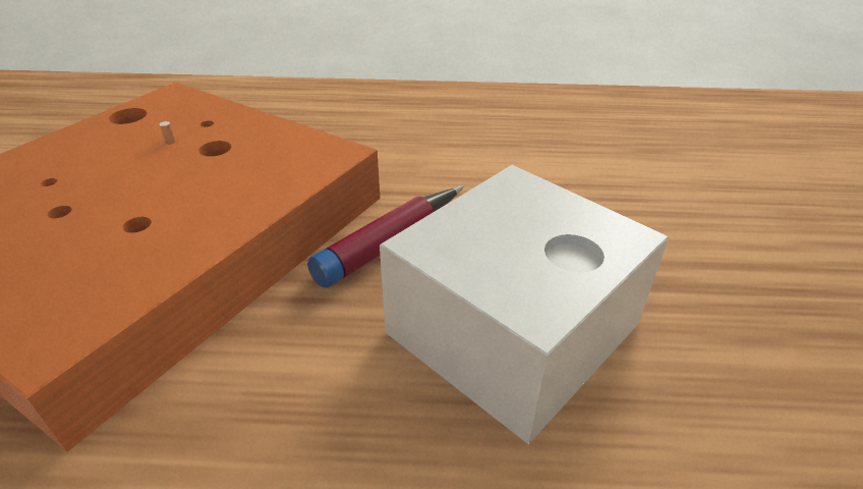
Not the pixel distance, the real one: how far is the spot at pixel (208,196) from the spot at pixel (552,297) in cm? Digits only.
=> 15.1
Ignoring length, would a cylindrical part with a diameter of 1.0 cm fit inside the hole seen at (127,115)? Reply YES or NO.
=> YES
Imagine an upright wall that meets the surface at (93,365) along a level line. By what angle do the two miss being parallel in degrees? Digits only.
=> 0
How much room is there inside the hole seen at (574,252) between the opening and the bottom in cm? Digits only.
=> 0.4
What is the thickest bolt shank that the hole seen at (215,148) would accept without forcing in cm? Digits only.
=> 1.5
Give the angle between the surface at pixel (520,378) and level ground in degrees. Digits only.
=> 90
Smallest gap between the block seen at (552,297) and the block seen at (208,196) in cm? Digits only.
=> 5.5
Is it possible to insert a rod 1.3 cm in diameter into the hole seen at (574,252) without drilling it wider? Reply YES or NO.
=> YES
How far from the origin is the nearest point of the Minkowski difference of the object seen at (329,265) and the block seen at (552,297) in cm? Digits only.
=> 3.1
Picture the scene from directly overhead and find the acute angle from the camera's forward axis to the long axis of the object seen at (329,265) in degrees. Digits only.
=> 43
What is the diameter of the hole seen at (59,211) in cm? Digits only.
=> 0.9
